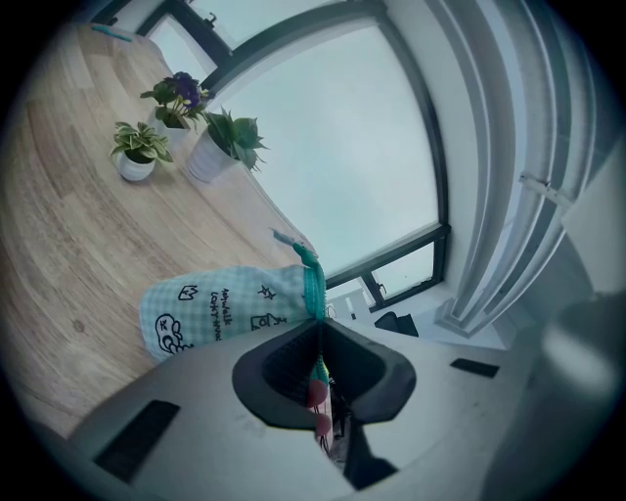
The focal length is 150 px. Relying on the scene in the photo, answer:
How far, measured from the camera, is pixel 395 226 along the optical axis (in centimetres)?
112.4

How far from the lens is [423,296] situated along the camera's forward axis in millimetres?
1591

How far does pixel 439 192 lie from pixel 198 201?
55.17 inches

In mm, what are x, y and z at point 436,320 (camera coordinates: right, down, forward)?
(1889, 1131, 1790)

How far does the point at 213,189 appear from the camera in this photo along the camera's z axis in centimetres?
29.4

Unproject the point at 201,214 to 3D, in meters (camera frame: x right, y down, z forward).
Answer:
(-0.222, -0.066, 0.242)

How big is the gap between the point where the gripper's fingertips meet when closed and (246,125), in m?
0.377

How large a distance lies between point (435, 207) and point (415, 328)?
3.808ft

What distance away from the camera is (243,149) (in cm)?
23.6

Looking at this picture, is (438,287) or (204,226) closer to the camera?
(204,226)

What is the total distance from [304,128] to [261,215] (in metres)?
0.622

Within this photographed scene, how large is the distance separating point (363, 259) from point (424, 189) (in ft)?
2.551

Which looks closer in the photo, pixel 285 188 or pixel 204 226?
pixel 204 226

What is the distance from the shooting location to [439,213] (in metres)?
1.033

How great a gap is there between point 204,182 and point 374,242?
120.9 cm

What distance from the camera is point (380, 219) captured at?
1078mm

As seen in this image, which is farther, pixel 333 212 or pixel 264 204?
pixel 333 212

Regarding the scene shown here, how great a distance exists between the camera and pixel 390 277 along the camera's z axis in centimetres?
149.7

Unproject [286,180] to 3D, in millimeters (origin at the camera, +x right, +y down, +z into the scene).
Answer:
(-189, -429, 872)

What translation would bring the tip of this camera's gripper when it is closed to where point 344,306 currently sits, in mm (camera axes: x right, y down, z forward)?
(190, 349, 855)

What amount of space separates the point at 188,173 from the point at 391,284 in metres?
1.873

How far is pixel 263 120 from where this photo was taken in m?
0.645

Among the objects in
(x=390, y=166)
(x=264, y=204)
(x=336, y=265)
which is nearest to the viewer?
(x=264, y=204)

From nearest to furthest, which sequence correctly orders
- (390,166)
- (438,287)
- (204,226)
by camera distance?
(204,226) → (390,166) → (438,287)

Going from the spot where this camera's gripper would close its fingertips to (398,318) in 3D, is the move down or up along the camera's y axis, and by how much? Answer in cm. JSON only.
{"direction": "down", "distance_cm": 63.7}

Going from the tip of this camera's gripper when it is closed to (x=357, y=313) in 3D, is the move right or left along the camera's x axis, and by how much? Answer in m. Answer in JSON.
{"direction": "right", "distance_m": 0.267}

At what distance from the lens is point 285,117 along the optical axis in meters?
0.644
